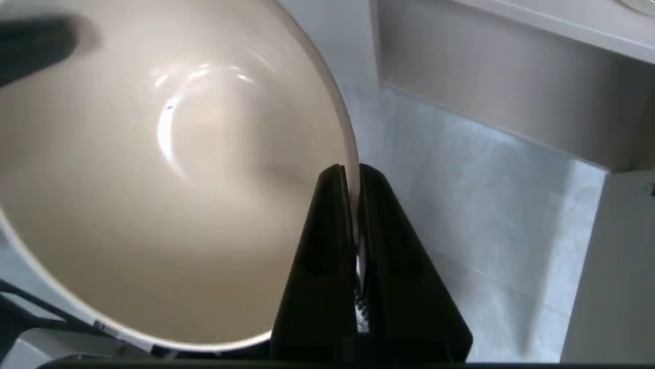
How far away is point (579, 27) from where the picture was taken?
25.8cm

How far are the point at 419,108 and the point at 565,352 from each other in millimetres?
471

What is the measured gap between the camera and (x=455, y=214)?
2.129 ft

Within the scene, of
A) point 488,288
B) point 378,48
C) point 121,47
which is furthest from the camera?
point 488,288

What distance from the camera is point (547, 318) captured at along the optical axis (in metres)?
0.610

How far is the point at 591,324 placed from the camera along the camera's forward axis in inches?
18.21

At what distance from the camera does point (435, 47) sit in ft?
1.772

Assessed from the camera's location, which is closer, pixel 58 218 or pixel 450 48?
pixel 58 218

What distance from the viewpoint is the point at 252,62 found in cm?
15.0

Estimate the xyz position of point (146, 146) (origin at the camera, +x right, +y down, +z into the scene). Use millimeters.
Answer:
(-94, -19, 177)

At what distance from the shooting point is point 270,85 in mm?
153

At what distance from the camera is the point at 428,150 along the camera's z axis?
2.178 feet

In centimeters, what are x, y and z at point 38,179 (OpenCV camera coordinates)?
(-13.0, -0.1, 15.1)

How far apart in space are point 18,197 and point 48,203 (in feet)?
0.035

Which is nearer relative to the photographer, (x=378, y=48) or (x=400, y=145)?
(x=378, y=48)

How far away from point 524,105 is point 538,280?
325mm

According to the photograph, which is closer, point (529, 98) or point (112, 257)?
point (112, 257)

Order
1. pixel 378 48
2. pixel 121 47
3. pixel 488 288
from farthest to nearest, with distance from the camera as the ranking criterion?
1. pixel 488 288
2. pixel 378 48
3. pixel 121 47

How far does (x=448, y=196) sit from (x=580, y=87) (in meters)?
0.268

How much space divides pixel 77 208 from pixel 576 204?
72.5 centimetres

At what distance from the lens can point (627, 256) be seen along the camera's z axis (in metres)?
0.424

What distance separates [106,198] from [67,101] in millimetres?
48

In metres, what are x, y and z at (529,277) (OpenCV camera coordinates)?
(0.374, 0.175, 0.618)
